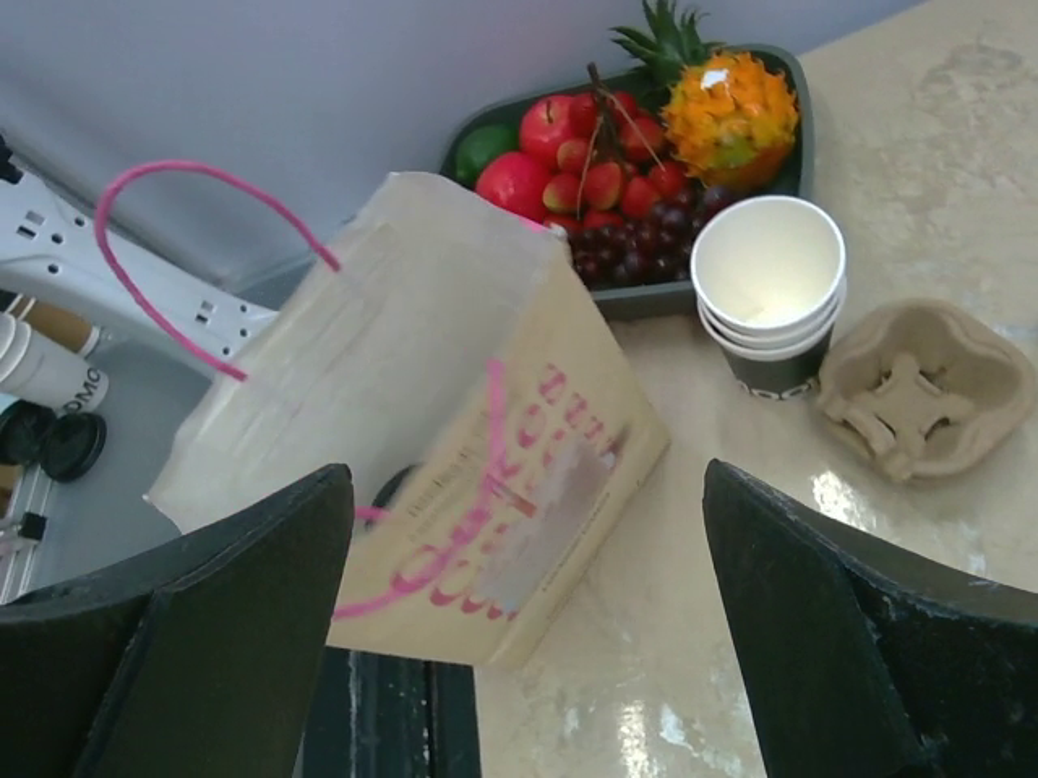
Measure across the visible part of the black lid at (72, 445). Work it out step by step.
Real span ≈ 8.6 cm
Edges: (58, 480), (87, 413)
Apparent span = sqrt((87 - 58)^2 + (480 - 413)^2) = 73 px
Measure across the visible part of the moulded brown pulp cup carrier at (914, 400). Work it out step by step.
Real span ≈ 10.8 cm
Edges: (870, 458), (977, 321)
Apparent span = sqrt((977 - 870)^2 + (458 - 321)^2) = 174 px
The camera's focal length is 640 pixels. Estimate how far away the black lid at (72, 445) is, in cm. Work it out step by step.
Distance = focal length * real span / apparent span = 640 * 8.6 / 73 = 75.4 cm
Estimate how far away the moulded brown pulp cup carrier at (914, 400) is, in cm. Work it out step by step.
Distance = focal length * real span / apparent span = 640 * 10.8 / 174 = 39.7 cm
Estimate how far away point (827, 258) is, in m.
0.357
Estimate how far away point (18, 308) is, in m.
0.775
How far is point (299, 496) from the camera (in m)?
0.117
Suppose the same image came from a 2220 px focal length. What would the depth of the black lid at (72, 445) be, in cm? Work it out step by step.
Distance = focal length * real span / apparent span = 2220 * 8.6 / 73 = 261.5 cm
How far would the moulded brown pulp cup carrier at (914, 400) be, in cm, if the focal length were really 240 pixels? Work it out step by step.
Distance = focal length * real span / apparent span = 240 * 10.8 / 174 = 14.9 cm
